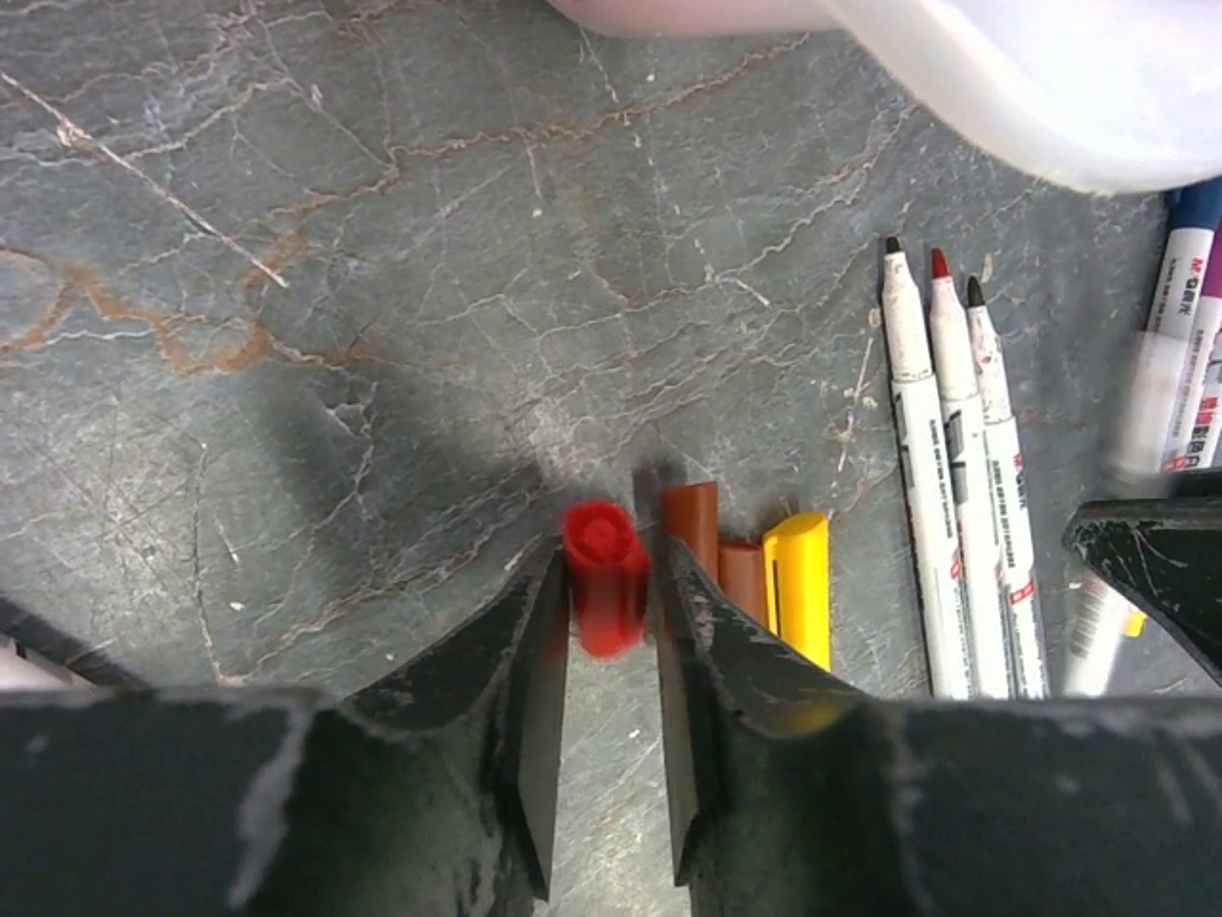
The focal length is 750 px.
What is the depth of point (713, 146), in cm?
15.1
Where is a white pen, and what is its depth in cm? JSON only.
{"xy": [913, 386], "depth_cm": 17.2}
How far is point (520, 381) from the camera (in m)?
0.14
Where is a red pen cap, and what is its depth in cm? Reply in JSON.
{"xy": [604, 553], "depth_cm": 13.5}
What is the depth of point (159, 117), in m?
0.12
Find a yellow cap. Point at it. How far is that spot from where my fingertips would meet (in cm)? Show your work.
Where the fingertips would meet: at (610, 553), depth ≈ 14.9 cm
Yellow cap: at (795, 545), depth ≈ 16.1 cm
Forward = object depth - fingertip depth = 16.1 - 14.9 = 1.2 cm
Right of the fingertips ≈ 4.0 cm
Down from the fingertips ≈ 0.0 cm
Distance = √(forward² + right² + down²) = √(1.2² + 4.0² + 0.0²) = 4.2 cm
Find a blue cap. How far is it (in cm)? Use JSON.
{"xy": [1186, 218], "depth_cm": 20.1}
